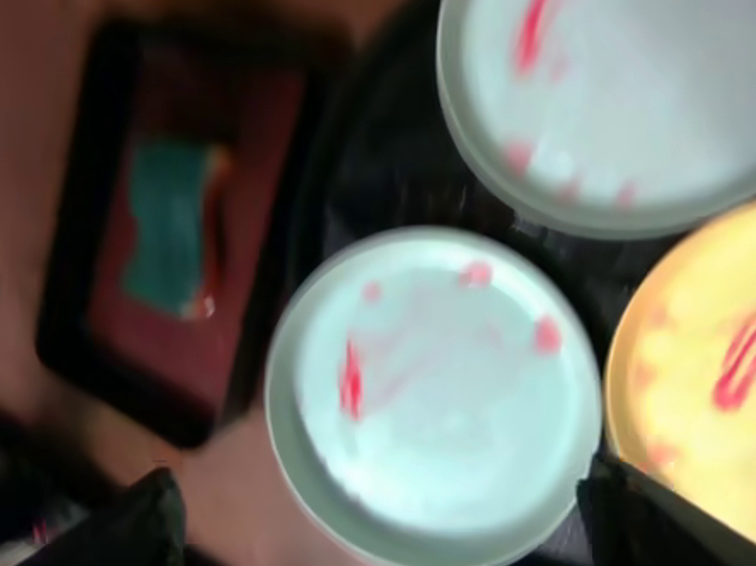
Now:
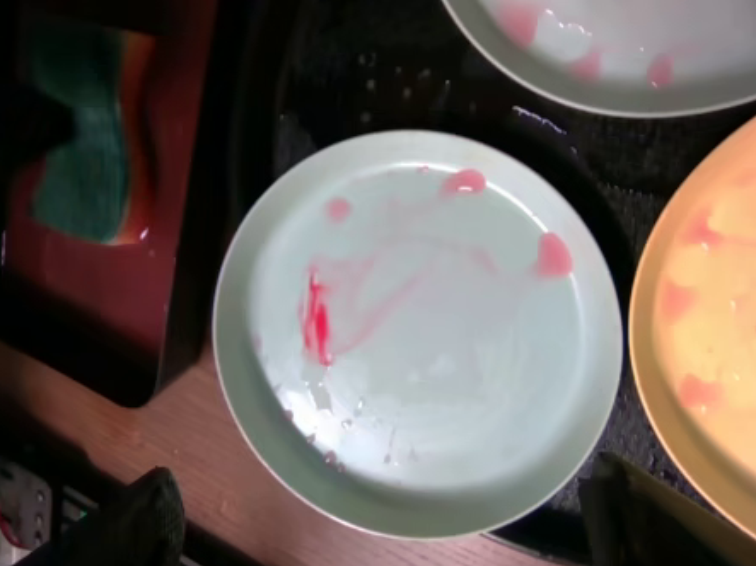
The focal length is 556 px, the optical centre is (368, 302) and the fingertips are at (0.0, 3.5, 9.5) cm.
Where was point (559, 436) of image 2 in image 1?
[550, 487]
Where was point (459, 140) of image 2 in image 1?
[472, 241]
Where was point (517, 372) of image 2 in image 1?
[516, 432]
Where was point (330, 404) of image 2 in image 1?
[359, 454]
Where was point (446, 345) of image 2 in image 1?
[457, 407]
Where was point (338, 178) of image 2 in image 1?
[375, 266]
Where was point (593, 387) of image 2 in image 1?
[577, 446]
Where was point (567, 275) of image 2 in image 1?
[556, 352]
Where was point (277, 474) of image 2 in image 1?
[313, 512]
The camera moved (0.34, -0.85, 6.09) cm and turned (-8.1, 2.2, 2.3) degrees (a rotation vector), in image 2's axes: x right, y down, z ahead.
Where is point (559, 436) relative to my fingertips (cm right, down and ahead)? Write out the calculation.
Match in image 1: (550, 487)
Lens distortion: small
Corrected for the turn = (550, 487) rotated by (8.1, -2.2, -2.3) degrees = (526, 395)
Disparity in y = 395 - 436 = -41 px
Pixels from centre = 395 - 302 = 93 px
Depth = (focal length * move down - pixels from centre * move ahead) / disparity = (556 * (-0.85) - 93 * 6.09) / (-41) = (-472.6 - 566.37) / (-41) = -1038.97 / (-41) = 25.3 cm
Right of the camera = (x - centre x) * depth / focal length = (559 - 368) * 25.3 / 556 = 8.7 cm
Down from the camera = (y - centre y) * depth / focal length = (436 - 302) * 25.3 / 556 = 6.1 cm
From the fingertips = (right, down, depth) - fingertips = (8.7, 6.1, 25.3) - (0.0, 3.5, 9.5) = (8.7, 2.6, 15.8) cm
Between the fingers? no
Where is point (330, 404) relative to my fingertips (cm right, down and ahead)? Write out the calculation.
Match in image 1: (359, 454)
Lens distortion: small
Corrected for the turn = (359, 454) rotated by (8.1, -2.2, -2.3) degrees = (343, 373)
Disparity in y = 373 - 404 = -31 px
Pixels from centre = 373 - 302 = 71 px
Depth = (focal length * move down - pixels from centre * move ahead) / disparity = (556 * (-0.85) - 71 * 6.09) / (-31) = (-472.6 - 432.39) / (-31) = -904.99 / (-31) = 29.2 cm
Right of the camera = (x - centre x) * depth / focal length = (330 - 368) * 29.2 / 556 = -2.0 cm
Down from the camera = (y - centre y) * depth / focal length = (404 - 302) * 29.2 / 556 = 5.4 cm
From the fingertips = (right, down, depth) - fingertips = (-2.0, 5.4, 29.2) - (0.0, 3.5, 9.5) = (-2.0, 1.9, 19.7) cm
Between the fingers? no
